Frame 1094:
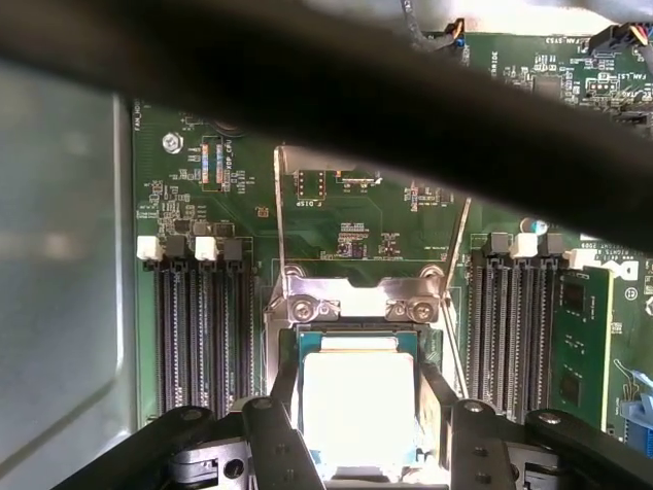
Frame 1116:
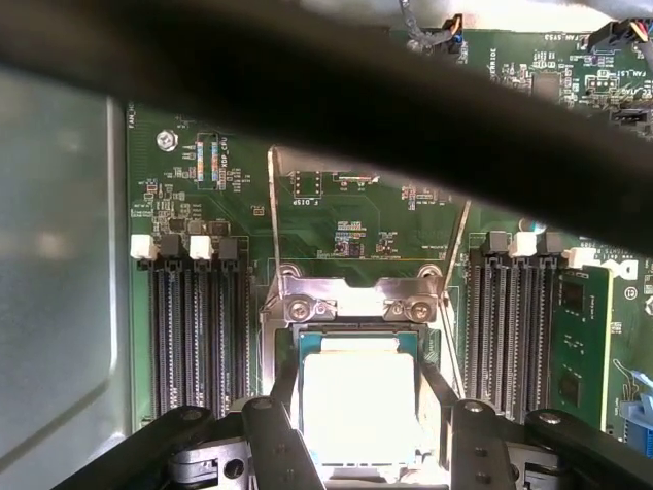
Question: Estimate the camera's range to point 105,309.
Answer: 14.8 cm.

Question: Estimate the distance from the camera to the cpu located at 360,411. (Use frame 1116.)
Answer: 14.5 cm.

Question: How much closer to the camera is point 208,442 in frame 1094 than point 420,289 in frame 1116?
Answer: 6.2 cm.

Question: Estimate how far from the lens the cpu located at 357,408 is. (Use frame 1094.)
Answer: 14.7 cm.

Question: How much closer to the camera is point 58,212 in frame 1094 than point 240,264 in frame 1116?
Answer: 3.7 cm.

